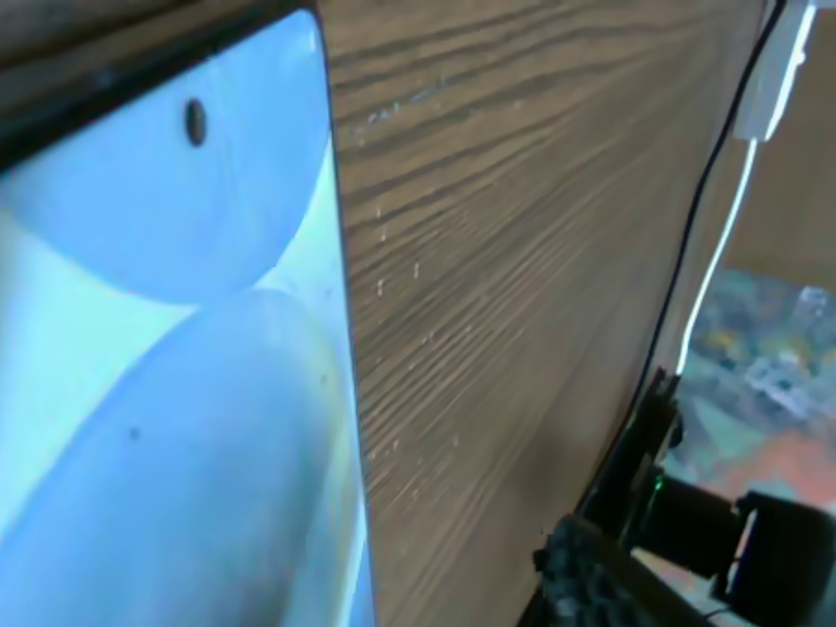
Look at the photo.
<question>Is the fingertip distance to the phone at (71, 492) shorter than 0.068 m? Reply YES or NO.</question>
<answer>YES.</answer>
